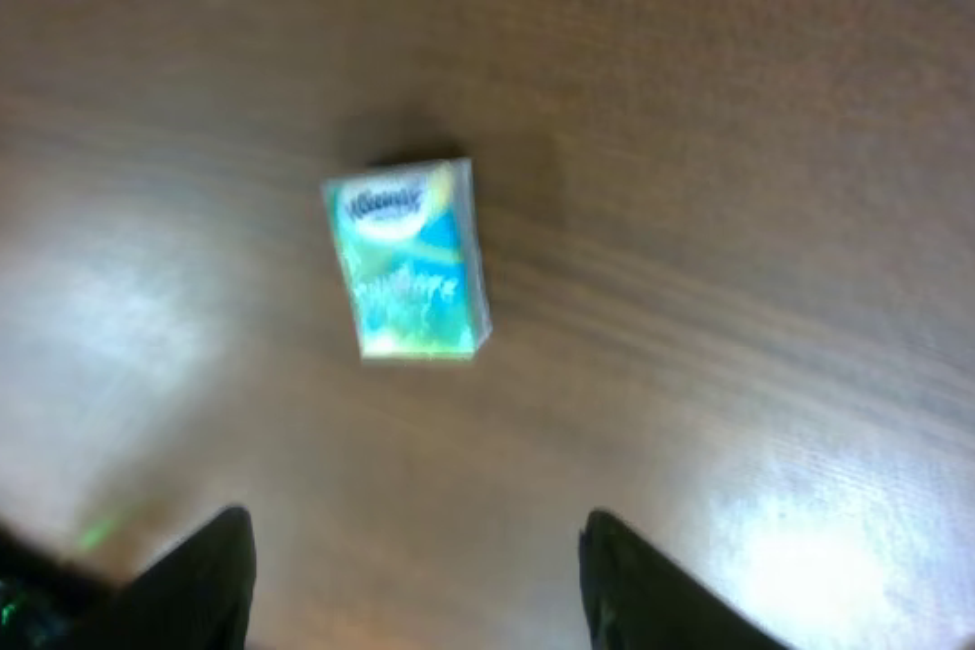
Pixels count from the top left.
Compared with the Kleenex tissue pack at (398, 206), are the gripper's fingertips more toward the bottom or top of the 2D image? bottom
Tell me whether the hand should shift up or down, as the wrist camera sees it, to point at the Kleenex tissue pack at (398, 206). up
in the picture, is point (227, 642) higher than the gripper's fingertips no
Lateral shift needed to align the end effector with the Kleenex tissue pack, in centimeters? left 0.7 cm
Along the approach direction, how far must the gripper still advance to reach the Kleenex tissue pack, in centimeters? 14.3 cm
